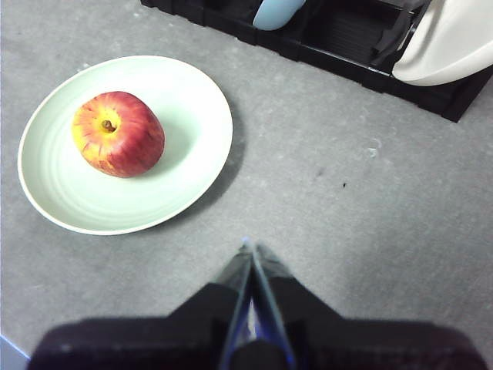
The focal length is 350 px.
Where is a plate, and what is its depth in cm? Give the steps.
Pixel: (177, 166)
Endpoints: (21, 183), (228, 107)
Span in pixels = sqrt((228 - 21)^2 + (183 - 107)^2) = 221 px
Actual span: about 19.5 cm
Distance from the camera = focal length * actual span / span in pixels = 350 * 19.5 / 221 = 30.9 cm
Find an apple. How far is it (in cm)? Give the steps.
Pixel: (118, 133)
Endpoints: (93, 98), (143, 173)
Span in pixels = sqrt((143 - 93)^2 + (173 - 98)^2) = 90 px
Actual span: about 7.2 cm
Distance from the camera = focal length * actual span / span in pixels = 350 * 7.2 / 90 = 28.0 cm
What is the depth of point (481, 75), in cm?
29.7
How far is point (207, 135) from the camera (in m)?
0.346
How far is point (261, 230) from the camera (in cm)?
30.7
